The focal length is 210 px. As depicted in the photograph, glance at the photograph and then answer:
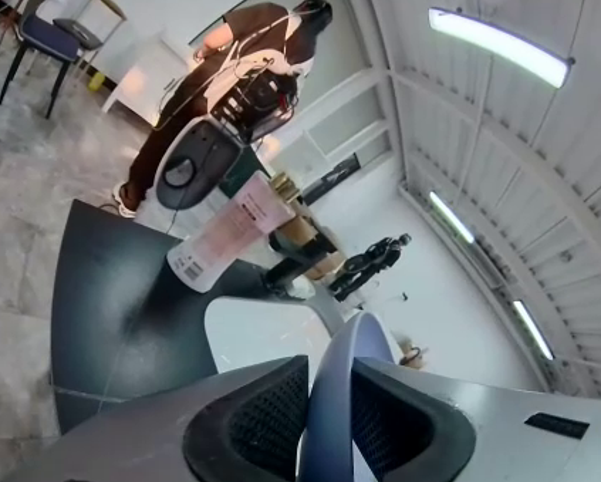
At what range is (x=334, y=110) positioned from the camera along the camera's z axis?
9.057 ft

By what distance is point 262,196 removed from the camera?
24.7cm

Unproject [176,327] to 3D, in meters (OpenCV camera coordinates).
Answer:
(-0.152, 0.104, 0.235)

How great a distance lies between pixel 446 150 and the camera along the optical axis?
2.76 metres

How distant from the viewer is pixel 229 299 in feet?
1.16

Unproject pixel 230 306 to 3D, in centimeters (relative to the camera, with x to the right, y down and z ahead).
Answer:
(-11.7, 10.8, 34.5)

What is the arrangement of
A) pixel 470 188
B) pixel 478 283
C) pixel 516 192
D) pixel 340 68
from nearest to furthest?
pixel 516 192
pixel 340 68
pixel 470 188
pixel 478 283

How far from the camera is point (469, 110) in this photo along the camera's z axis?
5.652 feet

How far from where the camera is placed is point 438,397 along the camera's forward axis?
5.4 cm

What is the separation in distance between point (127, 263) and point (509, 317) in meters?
5.00

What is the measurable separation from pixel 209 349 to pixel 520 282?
13.133 feet

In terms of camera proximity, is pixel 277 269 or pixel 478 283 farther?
pixel 478 283

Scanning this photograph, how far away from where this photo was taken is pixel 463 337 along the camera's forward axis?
327.9cm

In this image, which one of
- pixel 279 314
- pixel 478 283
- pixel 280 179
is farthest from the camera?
pixel 478 283

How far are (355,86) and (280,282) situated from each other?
315.3 centimetres

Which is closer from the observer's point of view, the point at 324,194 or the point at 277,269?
the point at 277,269

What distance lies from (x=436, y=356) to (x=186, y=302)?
476.5 centimetres

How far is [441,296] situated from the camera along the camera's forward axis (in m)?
3.73

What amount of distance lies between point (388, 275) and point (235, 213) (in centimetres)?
463.7

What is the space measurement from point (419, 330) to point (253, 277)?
14.651 ft

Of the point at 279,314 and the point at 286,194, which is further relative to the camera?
the point at 279,314

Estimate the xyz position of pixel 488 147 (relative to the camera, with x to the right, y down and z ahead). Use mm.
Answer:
(2185, -1152, 1907)

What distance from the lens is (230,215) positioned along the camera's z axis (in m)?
0.26
